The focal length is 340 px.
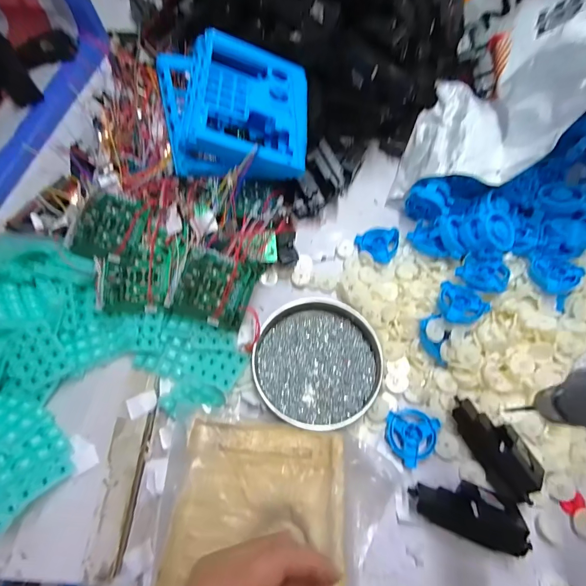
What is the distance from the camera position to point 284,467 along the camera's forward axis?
1.051ft

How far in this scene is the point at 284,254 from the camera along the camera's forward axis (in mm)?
421

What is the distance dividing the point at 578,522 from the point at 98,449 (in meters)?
0.465

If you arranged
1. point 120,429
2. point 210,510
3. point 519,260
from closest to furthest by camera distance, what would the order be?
point 210,510
point 120,429
point 519,260

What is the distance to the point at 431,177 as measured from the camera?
0.420 m

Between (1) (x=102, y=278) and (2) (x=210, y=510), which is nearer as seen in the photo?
(2) (x=210, y=510)

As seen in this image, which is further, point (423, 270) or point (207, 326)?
point (423, 270)

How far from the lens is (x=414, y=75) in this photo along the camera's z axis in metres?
0.472

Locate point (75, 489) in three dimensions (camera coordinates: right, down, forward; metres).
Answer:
(-0.203, 0.184, 0.321)

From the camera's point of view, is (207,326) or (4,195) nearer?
(207,326)

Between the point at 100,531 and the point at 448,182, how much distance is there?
20.78 inches

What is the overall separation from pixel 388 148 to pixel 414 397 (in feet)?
1.168

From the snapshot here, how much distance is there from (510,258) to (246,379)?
0.334 meters

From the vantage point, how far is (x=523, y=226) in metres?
0.415

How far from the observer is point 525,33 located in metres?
0.408

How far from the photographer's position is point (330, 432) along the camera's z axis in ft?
1.104

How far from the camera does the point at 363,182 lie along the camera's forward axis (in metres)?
0.498

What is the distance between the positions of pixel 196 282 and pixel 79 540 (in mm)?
254

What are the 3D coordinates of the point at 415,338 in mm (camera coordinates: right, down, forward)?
(136, 51, 382)

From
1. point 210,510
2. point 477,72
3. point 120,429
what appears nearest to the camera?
point 210,510

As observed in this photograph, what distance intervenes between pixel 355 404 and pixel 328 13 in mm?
495

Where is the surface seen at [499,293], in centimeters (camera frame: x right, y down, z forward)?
(22.3, 0.1, 37.0)

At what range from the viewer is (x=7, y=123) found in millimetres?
504
